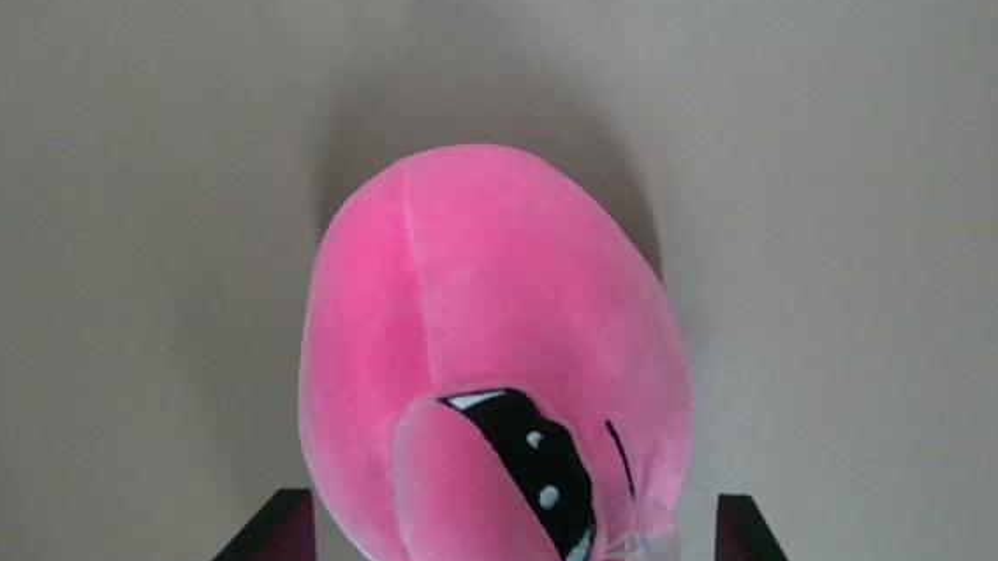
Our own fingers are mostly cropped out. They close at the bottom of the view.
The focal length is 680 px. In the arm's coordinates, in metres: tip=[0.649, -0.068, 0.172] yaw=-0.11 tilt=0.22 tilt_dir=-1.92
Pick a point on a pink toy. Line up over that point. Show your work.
Pink toy: pixel (497, 394)
Where the gripper would land: (519, 524)
Offset right in the picture ≈ -0.008 m
Offset up in the picture ≈ 0.022 m
Picture right, in the arm's axes = (cos(yaw), sin(yaw)) = (cos(-0.11), sin(-0.11)) = (0.994, -0.110)
Picture up, in the arm's axes = (-sin(yaw), cos(yaw)) = (0.110, 0.994)
Move = offset right × picture right + offset up × picture up = -0.008 × (0.994, -0.110) + 0.022 × (0.110, 0.994) = (-0.006, 0.023) m
New position = tip + move = (0.649, -0.068) + (-0.006, 0.023) = (0.643, -0.045) m
Length of the move = √((-0.006)² + 0.023²) = 0.024 m
Lined up to begin with (within 0.02 m)? 0.024 ≥ 0.02, so no
